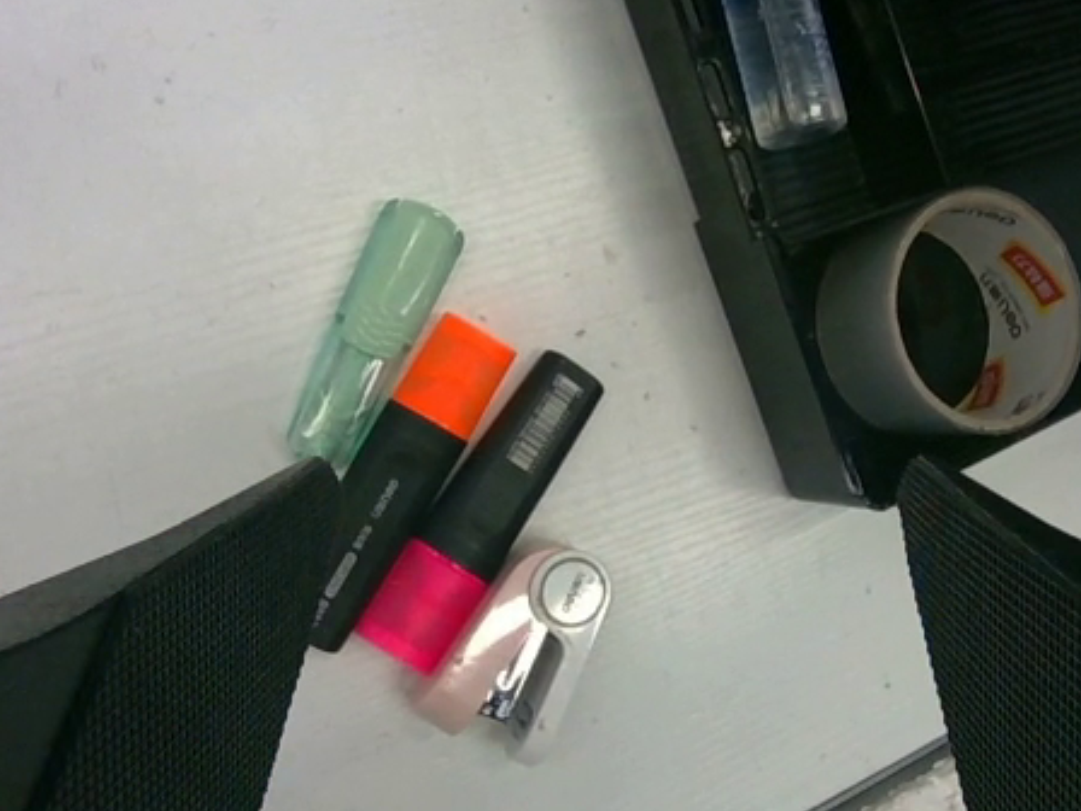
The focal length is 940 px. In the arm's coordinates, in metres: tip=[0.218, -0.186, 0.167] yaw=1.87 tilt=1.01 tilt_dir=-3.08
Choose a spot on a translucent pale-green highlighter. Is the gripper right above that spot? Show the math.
Translucent pale-green highlighter: pixel (411, 252)
Where the gripper would land: (458, 508)
Error right in the image ≈ -0.017 m
Error up in the image ≈ 0.076 m
Image right, in the arm's axes = (cos(yaw), sin(yaw)) = (cos(1.87), sin(1.87)) = (-0.295, 0.956)
Image up, in the arm's axes = (-sin(yaw), cos(yaw)) = (-0.956, -0.295)
Move = error right × image right + error up × image up = -0.017 × (-0.295, 0.956) + 0.076 × (-0.956, -0.295) = (-0.068, -0.039) m
Target = tip + move = (0.218, -0.186) + (-0.068, -0.039) = (0.150, -0.225) m
Distance to move = √((-0.068)² + (-0.039)²) = 0.078 m
Lined up (within 0.02 m)? 0.078 ≥ 0.02, so no
